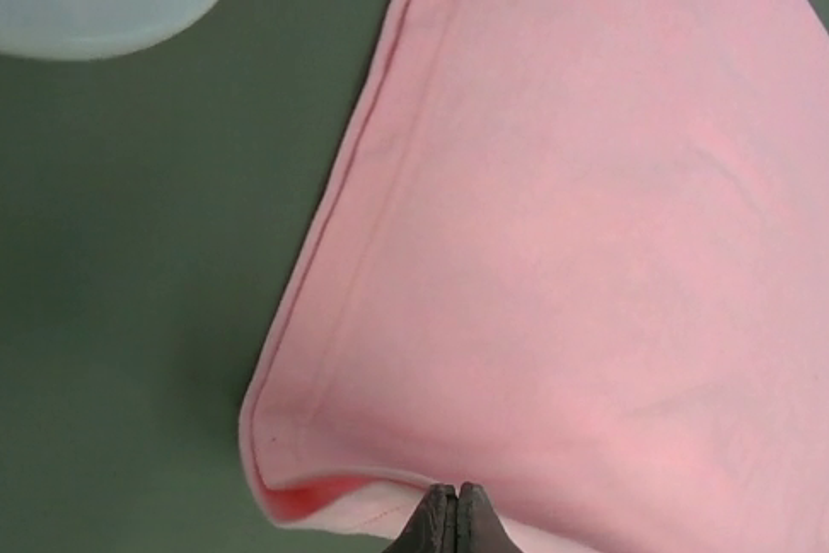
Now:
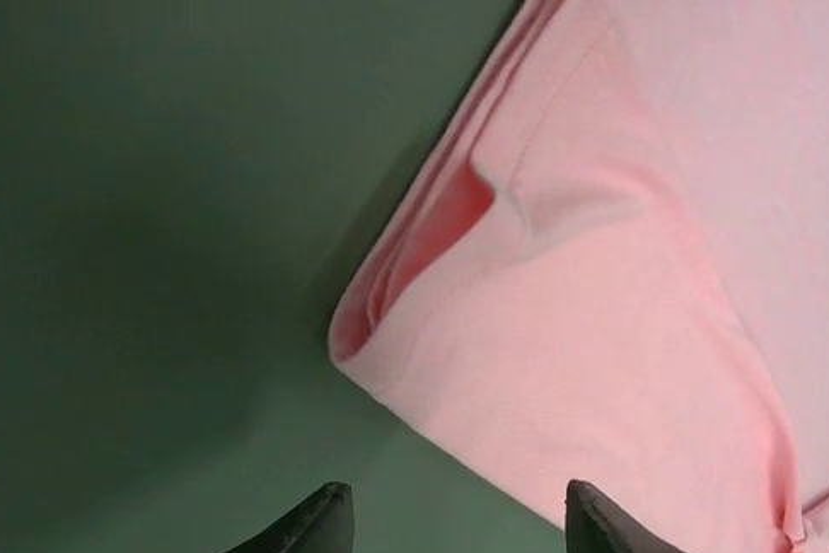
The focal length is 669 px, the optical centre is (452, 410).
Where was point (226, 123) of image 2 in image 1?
[153, 241]
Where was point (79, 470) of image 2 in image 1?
[111, 484]
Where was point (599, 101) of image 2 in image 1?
[462, 128]
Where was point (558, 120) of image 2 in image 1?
[425, 155]
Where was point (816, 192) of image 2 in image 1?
[746, 126]
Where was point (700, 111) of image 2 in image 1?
[575, 101]
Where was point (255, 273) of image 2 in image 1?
[200, 333]
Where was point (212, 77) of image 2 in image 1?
[136, 215]
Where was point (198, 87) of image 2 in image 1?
[129, 225]
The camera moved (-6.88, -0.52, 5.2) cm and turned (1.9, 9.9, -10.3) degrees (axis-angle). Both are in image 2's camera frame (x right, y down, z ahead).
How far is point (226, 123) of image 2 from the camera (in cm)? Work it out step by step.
Same point in image 1: (153, 241)
Lens distortion: small
Without the rotation = (153, 241) rotated by (-1.9, -9.9, 10.3) degrees = (43, 184)
Shift in x = 43 − 226 = -183 px
Pixels from centre = 43 − 452 = -409 px
Depth = (focal length × move right − pixels from centre × move ahead) ÷ shift = (669 × (-6.88) − (-409) × 5.2) ÷ (-183) = (-4602.72 − (-2126.8)) ÷ (-183) = -2475.92 ÷ (-183) = 13.5 cm
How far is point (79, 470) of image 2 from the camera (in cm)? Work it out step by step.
Same point in image 1: (111, 484)
Lens distortion: small
Without the rotation = (111, 484) rotated by (-1.9, -9.9, 10.3) degrees = (-62, 435)
Shift in x = -62 − 79 = -141 px
Pixels from centre = -62 − 452 = -514 px
Depth = (focal length × move right − pixels from centre × move ahead) ÷ shift = (669 × (-6.88) − (-514) × 5.2) ÷ (-141) = (-4602.72 − (-2672.8)) ÷ (-141) = -1929.92 ÷ (-141) = 13.7 cm
